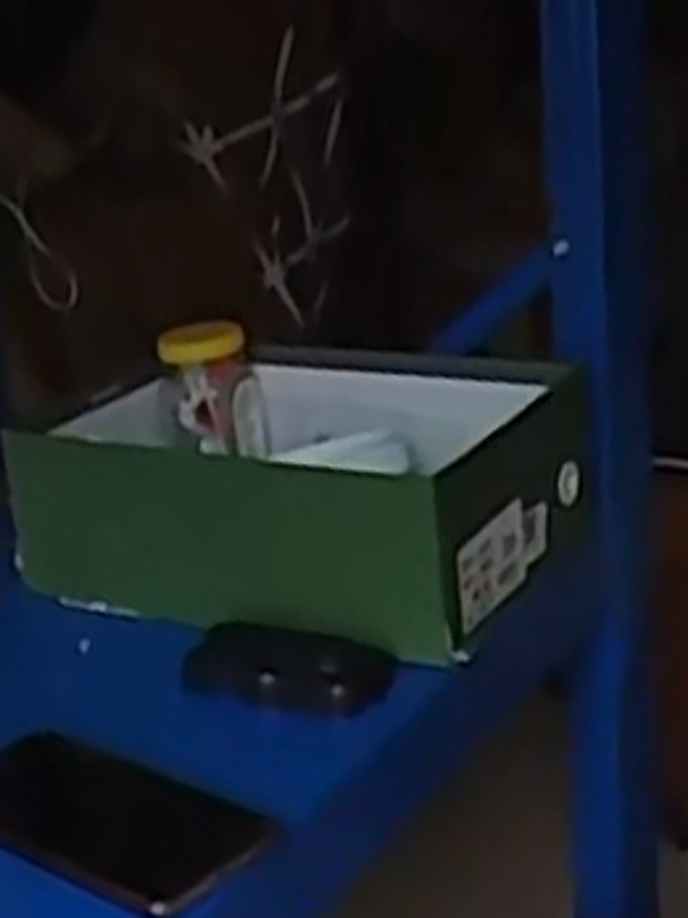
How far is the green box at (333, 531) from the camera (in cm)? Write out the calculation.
Edge pixels: (7, 481), (588, 520)
Real span ≈ 36.2 cm
Span in the image = √((588 − 7)² + (520 − 481)²) = 582 px
Focal length ≈ 1640 px
Depth = focal length × real span / span in the image = 1640 × 36.2 / 582 = 102.0 cm
